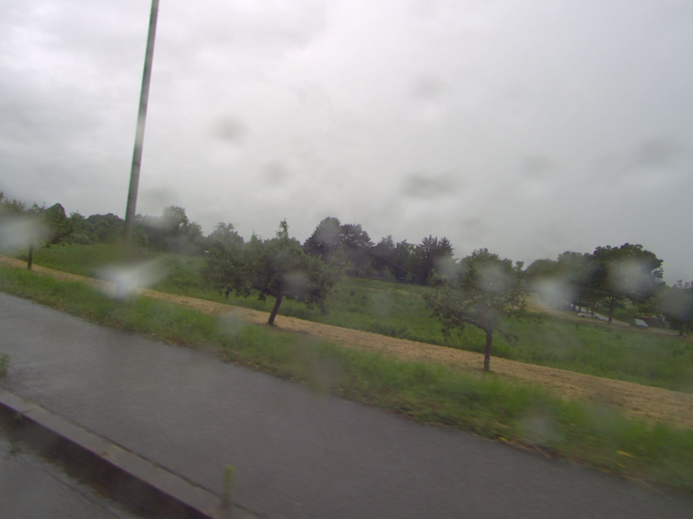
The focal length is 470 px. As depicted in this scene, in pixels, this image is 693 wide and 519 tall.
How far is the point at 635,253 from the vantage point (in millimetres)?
74626

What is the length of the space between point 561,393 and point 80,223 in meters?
33.7

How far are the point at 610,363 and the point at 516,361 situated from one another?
20.4 feet

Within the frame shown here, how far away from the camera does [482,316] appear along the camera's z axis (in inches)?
663

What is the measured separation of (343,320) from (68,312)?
2681 centimetres

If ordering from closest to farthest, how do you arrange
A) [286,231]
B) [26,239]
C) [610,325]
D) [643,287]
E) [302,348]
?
1. [302,348]
2. [286,231]
3. [26,239]
4. [610,325]
5. [643,287]

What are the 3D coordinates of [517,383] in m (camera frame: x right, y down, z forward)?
(5.67, 3.98, 15.71)

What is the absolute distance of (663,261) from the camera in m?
71.7

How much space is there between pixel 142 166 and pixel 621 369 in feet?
92.7

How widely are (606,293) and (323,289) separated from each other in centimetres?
6440

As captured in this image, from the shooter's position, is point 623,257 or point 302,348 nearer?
point 302,348

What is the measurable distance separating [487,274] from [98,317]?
14207mm

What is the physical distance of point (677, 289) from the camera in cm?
6924

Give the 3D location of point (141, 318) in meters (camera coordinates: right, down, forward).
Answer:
(-2.95, 0.82, 6.73)

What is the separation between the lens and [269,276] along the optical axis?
20.7m

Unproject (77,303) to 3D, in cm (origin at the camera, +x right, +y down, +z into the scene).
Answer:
(-438, 68, 760)

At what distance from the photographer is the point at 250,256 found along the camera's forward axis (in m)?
20.6

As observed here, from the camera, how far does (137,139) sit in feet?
23.8

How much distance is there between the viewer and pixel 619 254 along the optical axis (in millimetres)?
74111

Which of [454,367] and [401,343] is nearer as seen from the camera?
[454,367]

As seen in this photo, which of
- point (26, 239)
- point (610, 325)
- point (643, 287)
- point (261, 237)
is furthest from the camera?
point (643, 287)

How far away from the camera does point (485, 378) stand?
609 inches

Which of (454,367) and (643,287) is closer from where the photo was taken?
(454,367)
